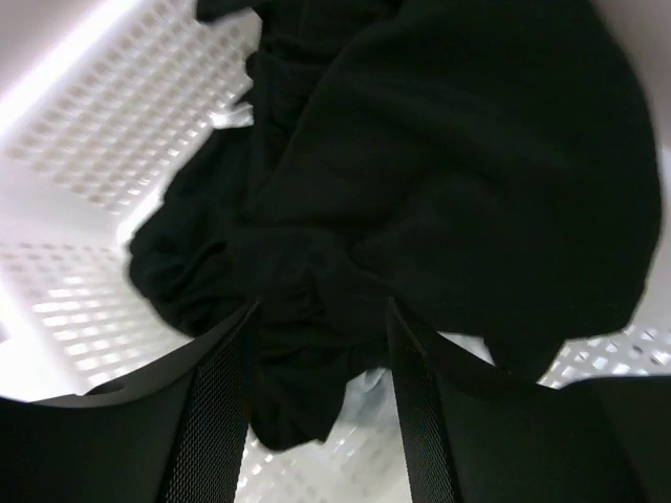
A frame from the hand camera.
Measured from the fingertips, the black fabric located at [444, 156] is 8.4 cm away.
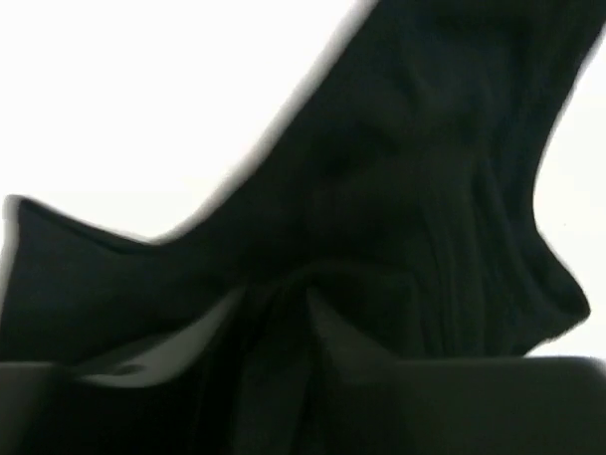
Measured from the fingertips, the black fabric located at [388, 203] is 5.5 cm away.
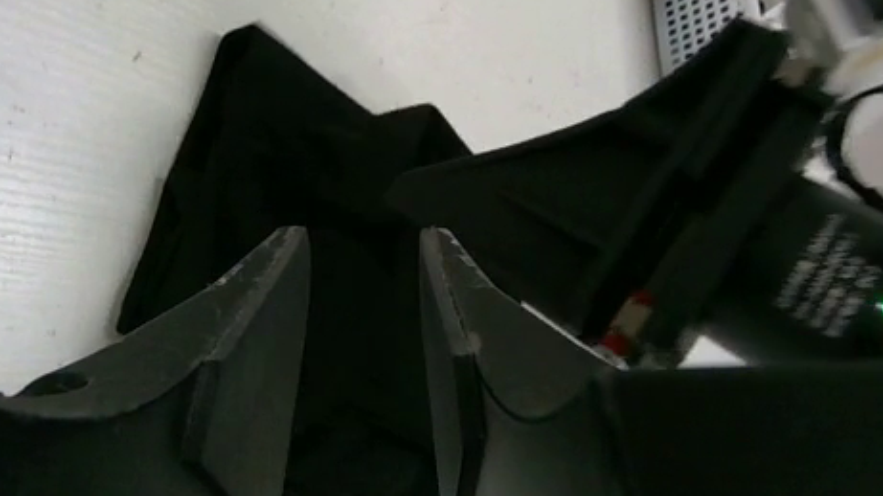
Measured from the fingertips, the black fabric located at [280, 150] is 17.5 cm away.
